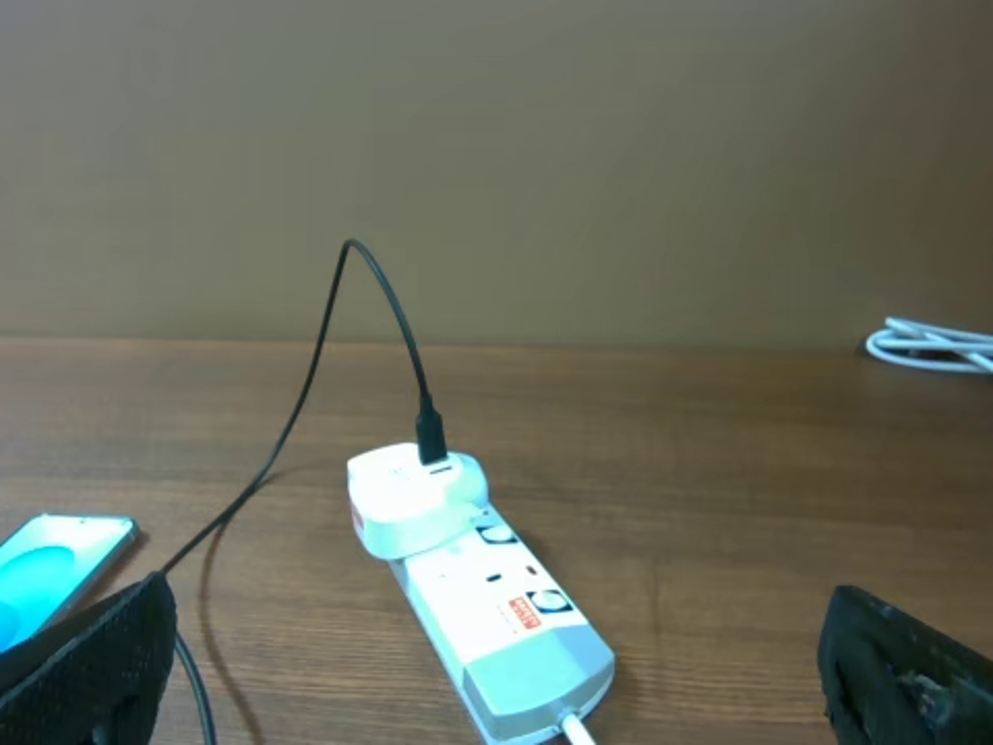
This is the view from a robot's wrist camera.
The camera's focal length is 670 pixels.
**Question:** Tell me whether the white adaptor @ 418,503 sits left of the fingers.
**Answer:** yep

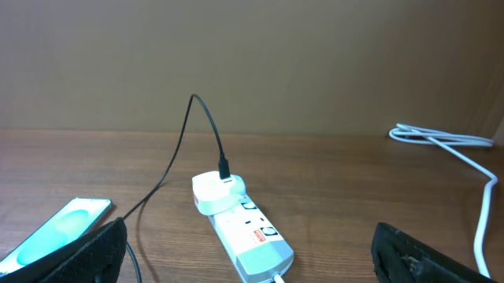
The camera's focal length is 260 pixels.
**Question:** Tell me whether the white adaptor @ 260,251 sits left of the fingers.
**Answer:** nope

